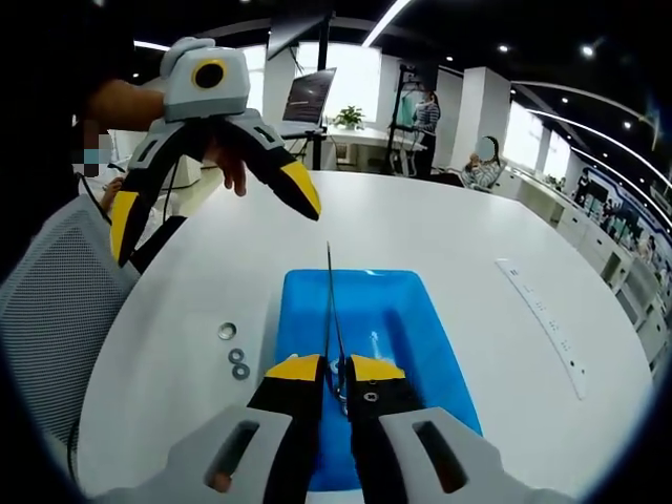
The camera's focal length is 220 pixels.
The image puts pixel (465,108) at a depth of 289 cm.
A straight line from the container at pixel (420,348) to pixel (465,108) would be 451 cm long.
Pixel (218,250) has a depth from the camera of 29 cm.
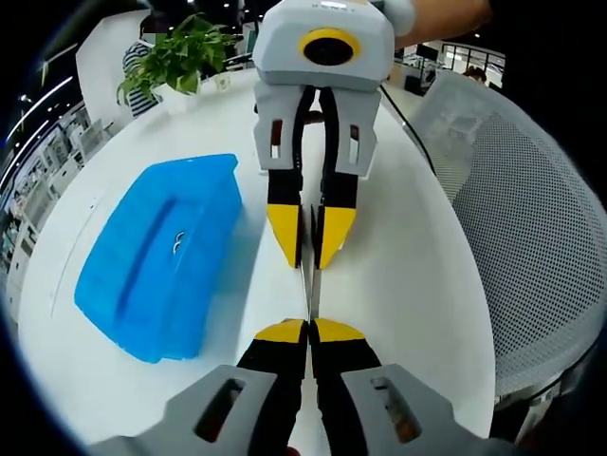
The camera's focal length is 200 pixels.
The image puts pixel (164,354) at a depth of 7 cm.
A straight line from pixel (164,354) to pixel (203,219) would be 9 cm long.
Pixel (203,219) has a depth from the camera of 12 cm.
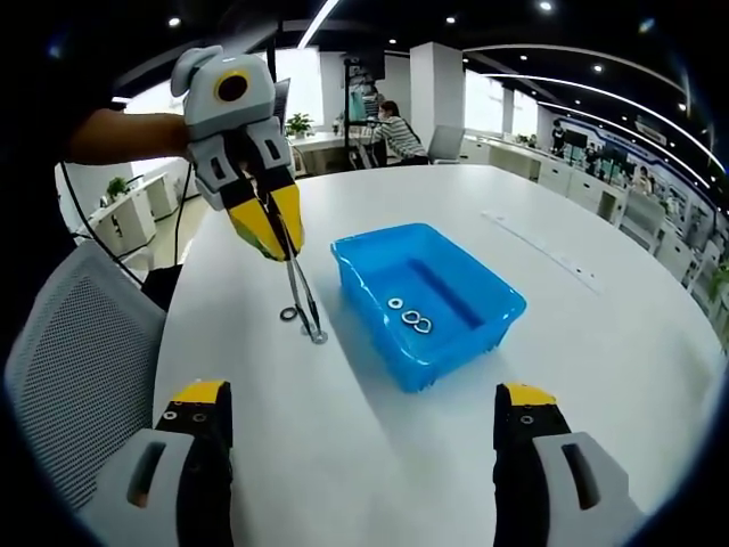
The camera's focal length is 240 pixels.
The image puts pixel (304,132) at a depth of 258 cm.
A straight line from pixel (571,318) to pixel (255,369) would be 35 cm long.
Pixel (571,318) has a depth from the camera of 21 cm.
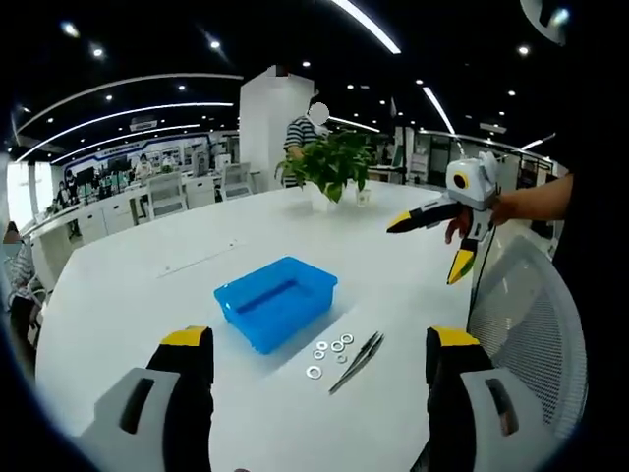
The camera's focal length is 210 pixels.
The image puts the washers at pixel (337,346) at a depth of 26 cm.
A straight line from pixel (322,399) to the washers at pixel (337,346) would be 9 cm long.
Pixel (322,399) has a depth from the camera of 18 cm.
